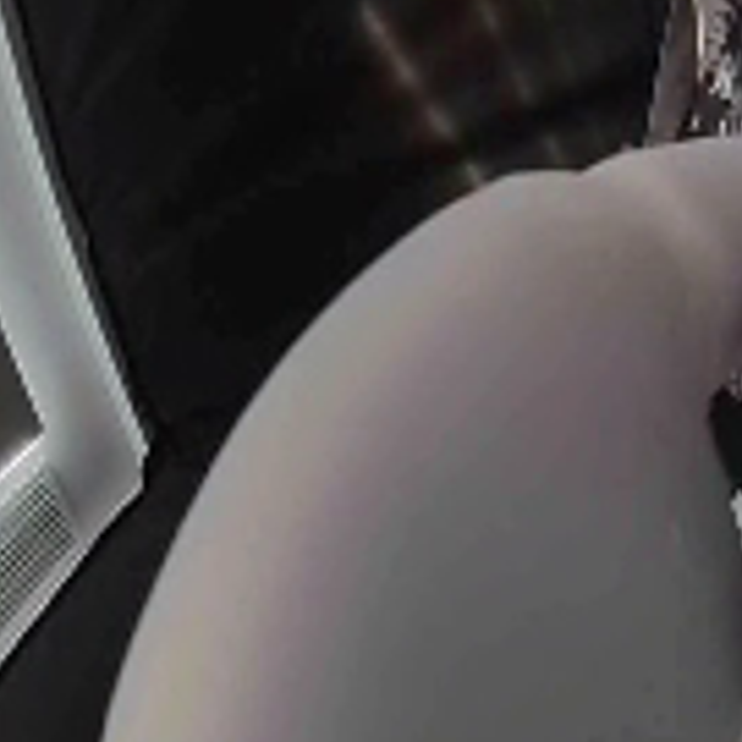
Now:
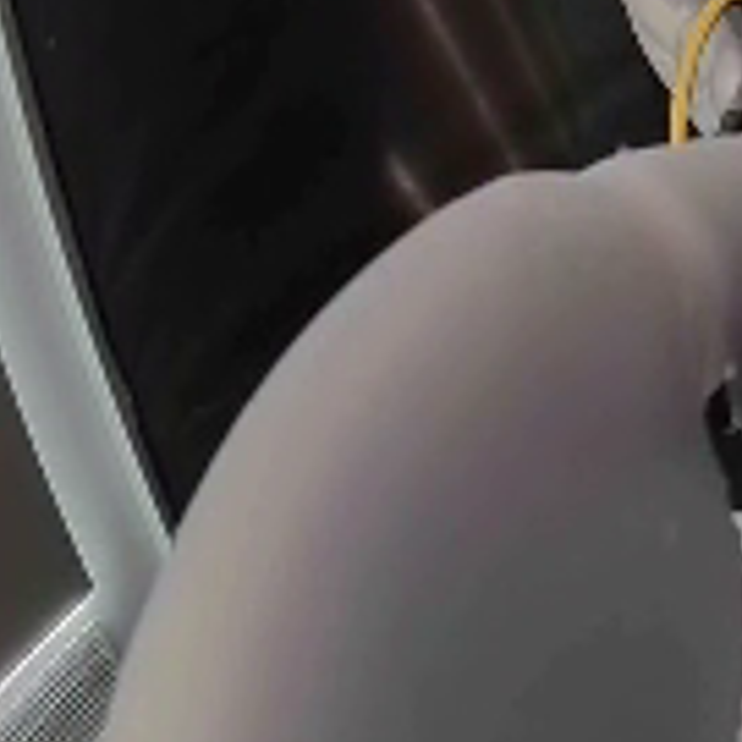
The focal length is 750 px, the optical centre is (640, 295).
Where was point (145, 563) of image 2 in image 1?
[100, 412]
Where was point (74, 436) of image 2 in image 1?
[26, 275]
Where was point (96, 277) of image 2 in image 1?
[53, 111]
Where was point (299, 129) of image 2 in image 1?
out of view
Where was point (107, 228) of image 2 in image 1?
[66, 60]
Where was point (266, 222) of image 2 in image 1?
[229, 60]
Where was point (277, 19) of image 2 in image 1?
out of view
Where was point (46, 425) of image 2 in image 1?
out of view
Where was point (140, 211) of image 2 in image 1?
[100, 44]
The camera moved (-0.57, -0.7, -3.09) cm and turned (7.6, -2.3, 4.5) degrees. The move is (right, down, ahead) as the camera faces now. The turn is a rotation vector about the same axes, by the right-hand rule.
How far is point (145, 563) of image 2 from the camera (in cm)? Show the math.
Match in image 1: (100, 412)
Lens distortion: too large to triangulate
Estimated depth ~ 126.2 cm
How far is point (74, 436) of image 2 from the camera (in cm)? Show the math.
Match in image 1: (26, 275)
Lens distortion: too large to triangulate
Estimated depth ~ 114.8 cm
